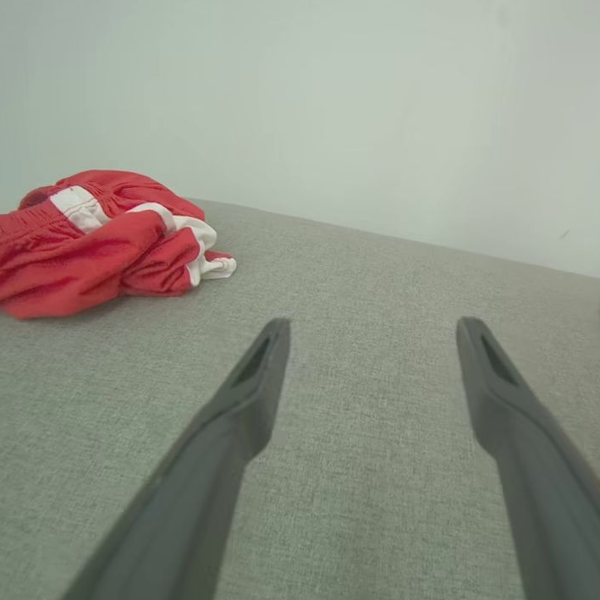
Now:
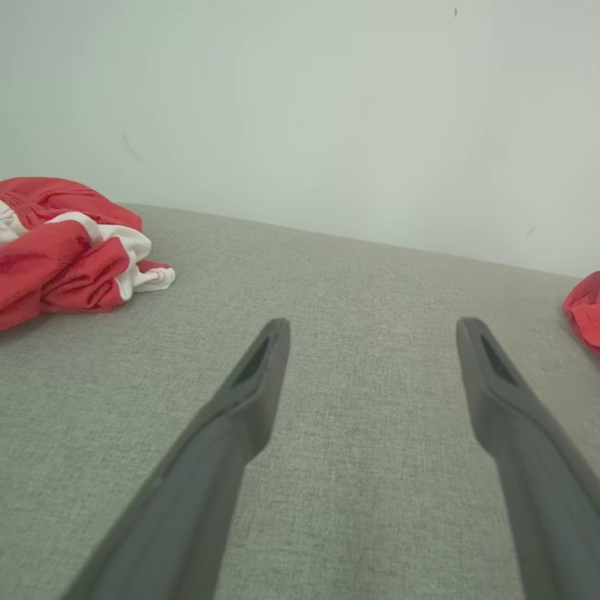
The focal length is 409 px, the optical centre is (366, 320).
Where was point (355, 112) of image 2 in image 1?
[402, 113]
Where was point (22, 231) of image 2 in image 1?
[104, 219]
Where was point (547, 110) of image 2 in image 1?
[594, 114]
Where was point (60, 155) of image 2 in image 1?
[120, 150]
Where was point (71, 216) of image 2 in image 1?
[150, 206]
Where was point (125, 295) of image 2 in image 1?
[194, 281]
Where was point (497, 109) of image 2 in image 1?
[542, 112]
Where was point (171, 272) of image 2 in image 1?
[232, 262]
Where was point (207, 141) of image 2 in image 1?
[258, 140]
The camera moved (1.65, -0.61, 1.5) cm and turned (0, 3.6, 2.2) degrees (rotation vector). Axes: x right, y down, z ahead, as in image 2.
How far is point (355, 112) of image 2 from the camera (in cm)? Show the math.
Match in image 1: (402, 113)
Lens distortion: small
Corrected for the turn = (402, 113) rotated by (0, -3.6, -2.2) degrees = (368, 113)
Shift in x = 368 - 355 = 13 px
Pixels from centre = 368 - 366 = 2 px
Depth = (focal length × move right - pixels from centre × move ahead) / shift = (409 × 1.65 - 2 × 1.5) / 13 = (674.85 - 3) / 13 = 671.85 / 13 = 51.7 cm
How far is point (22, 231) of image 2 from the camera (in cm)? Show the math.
Match in image 1: (104, 219)
Lens distortion: too large to triangulate
Depth by eye ≈ 24.8 cm
